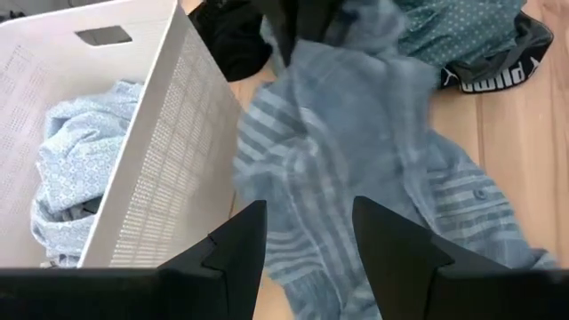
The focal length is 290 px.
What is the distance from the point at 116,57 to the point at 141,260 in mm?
295

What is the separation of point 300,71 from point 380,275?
16.4 cm

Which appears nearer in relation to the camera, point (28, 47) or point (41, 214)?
point (41, 214)

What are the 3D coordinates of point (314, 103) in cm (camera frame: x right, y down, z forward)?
(2.0, -4.4, 21.4)

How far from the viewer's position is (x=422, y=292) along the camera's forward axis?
6.3 cm

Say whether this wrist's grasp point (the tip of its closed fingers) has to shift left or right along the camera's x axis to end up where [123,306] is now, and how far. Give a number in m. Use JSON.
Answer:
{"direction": "left", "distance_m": 0.030}

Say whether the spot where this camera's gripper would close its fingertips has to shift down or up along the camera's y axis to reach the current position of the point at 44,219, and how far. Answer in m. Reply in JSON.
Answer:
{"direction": "down", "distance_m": 0.038}

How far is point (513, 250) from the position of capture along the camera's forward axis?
28.1 cm

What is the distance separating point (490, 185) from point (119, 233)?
0.362m

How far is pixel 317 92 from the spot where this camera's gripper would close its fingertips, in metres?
0.128

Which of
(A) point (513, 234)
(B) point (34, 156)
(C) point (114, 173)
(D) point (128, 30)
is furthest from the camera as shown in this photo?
(B) point (34, 156)

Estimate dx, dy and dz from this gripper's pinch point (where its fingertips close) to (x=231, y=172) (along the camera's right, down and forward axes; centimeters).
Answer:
(-8.9, -0.6, 30.1)

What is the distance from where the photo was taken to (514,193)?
324 mm

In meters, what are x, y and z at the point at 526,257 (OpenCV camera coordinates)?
(0.237, 0.093, 0.280)

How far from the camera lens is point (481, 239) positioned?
0.294 metres

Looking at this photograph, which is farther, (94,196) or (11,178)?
(11,178)

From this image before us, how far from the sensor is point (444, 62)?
342mm

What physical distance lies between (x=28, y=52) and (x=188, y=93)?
28.6 centimetres

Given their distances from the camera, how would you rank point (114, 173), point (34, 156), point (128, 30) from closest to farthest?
point (114, 173) → point (128, 30) → point (34, 156)

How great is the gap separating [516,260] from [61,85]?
0.626 metres

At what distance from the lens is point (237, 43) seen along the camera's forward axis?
1.593 feet

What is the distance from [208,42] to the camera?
530 mm

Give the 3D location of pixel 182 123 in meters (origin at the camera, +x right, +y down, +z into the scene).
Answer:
(-0.107, -0.040, 0.295)

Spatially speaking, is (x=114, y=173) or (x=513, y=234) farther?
(x=513, y=234)

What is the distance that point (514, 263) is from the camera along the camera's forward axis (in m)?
0.277

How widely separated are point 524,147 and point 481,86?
0.299 feet

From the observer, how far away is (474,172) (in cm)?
31.5
